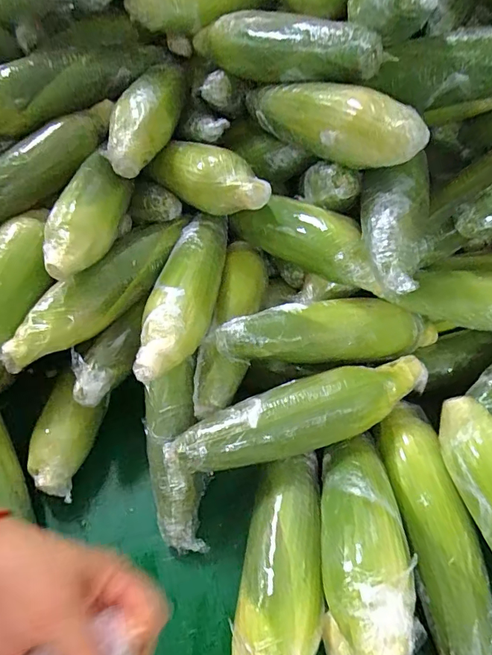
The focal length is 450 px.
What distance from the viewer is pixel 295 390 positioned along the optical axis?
0.407 meters

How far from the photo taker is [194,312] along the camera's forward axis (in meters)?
0.400

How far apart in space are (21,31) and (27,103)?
0.137m

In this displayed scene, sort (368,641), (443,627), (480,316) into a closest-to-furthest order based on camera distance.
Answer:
(368,641)
(443,627)
(480,316)

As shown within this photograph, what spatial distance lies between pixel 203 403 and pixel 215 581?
0.159 metres

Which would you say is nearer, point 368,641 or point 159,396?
point 368,641

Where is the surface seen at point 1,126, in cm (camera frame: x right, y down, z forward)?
(-26.0, -21.4, 47.6)

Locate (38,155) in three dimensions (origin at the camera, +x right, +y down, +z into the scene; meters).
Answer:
(-0.217, -0.179, 0.468)

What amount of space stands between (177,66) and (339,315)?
1.225 ft

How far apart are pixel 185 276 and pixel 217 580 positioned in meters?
0.276

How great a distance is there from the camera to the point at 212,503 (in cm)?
43.3

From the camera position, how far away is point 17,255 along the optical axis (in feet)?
1.474

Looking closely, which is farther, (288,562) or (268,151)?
(268,151)

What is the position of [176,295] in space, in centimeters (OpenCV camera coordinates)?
(-6.1, -2.8, 39.6)

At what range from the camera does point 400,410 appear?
1.450 feet

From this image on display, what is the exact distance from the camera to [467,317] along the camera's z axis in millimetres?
425

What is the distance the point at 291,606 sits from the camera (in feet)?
1.089

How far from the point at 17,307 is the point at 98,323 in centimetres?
7.6

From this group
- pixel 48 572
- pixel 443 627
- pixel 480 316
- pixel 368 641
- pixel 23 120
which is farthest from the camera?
pixel 23 120

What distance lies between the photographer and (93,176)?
45.4 centimetres

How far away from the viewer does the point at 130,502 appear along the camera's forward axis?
0.466 meters

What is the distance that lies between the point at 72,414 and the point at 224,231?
0.823 feet

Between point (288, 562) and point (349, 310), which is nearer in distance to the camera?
point (288, 562)
